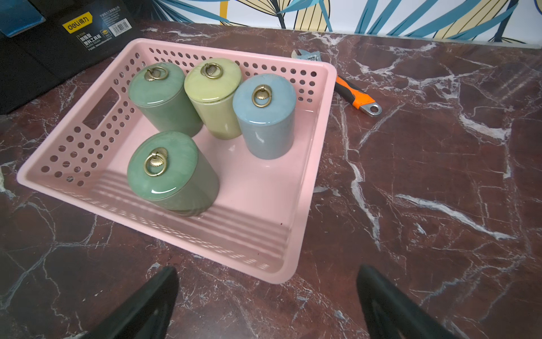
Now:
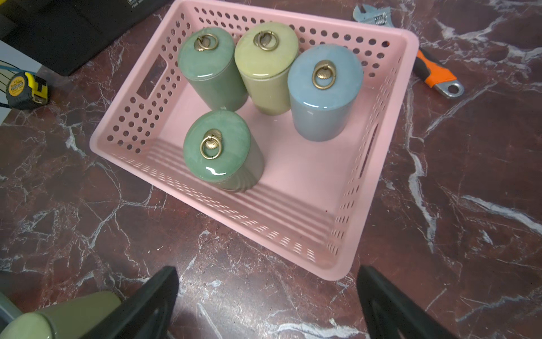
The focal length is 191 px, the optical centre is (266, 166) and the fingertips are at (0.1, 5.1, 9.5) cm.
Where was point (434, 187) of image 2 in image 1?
[373, 189]
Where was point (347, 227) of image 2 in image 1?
[291, 229]
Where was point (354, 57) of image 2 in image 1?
[289, 83]
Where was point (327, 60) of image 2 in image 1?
[264, 84]
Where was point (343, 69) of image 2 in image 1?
[279, 92]
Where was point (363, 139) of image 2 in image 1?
[307, 153]
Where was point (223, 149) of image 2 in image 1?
[169, 166]
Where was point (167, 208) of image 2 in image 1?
[111, 244]
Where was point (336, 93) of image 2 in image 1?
[275, 111]
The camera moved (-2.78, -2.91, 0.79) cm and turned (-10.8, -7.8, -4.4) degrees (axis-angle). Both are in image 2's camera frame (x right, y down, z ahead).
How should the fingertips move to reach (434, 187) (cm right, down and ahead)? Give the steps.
Same point in image 1: (373, 189)
Lens distortion: small
Corrected for the turn = (373, 189) rotated by (10.8, 7.8, 4.4) degrees = (408, 163)
Parallax in x = 408 - 434 = -26 px
Pixels from centre = 408 - 266 = 142 px
Depth = (focal length * move right - pixels from centre * move ahead) / parallax = (191 * (-2.78) - 142 * 0.79) / (-26) = (-530.98 - 112.18) / (-26) = -643.16 / (-26) = 24.7 cm
Right of the camera: about 21.9 cm
Down from the camera: about 2.5 cm
Offset = (right, down, depth) - fingertips = (21.9, 2.5, 24.7) - (0.1, 5.1, 9.5) = (21.8, -2.6, 15.2) cm
Between the fingers? no
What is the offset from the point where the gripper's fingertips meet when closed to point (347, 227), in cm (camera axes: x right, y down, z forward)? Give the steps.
Same point in image 1: (291, 229)
Lens distortion: small
Corrected for the turn = (291, 229) rotated by (10.8, 7.8, 4.4) degrees = (313, 195)
Parallax in x = 313 - 347 = -34 px
Pixels from centre = 313 - 266 = 47 px
Depth = (focal length * move right - pixels from centre * move ahead) / parallax = (191 * (-2.78) - 47 * 0.79) / (-34) = (-530.98 - 37.13) / (-34) = -568.11 / (-34) = 16.7 cm
Right of the camera: about 7.1 cm
Down from the camera: about 5.0 cm
Offset = (right, down, depth) - fingertips = (7.1, 5.0, 16.7) - (0.1, 5.1, 9.5) = (7.0, -0.1, 7.2) cm
Between the fingers? no
